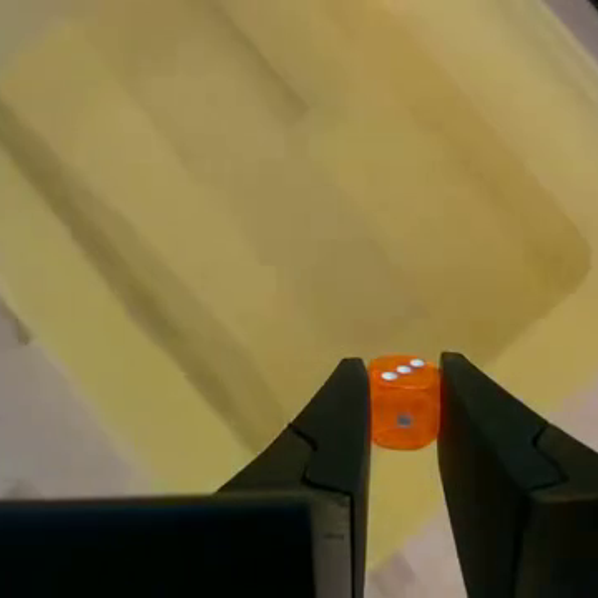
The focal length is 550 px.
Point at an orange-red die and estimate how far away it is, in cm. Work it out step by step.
Pixel: (406, 379)
Endpoints: (404, 356), (404, 449)
Apparent size = 449 - 356 = 93 px
Actual size ≈ 1.8 cm
Distance from the camera = focal length * actual size / apparent size = 550 * 1.8 / 93 = 10.6 cm
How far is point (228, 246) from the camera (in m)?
0.23
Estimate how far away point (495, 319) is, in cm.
23.2
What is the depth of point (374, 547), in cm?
22.6
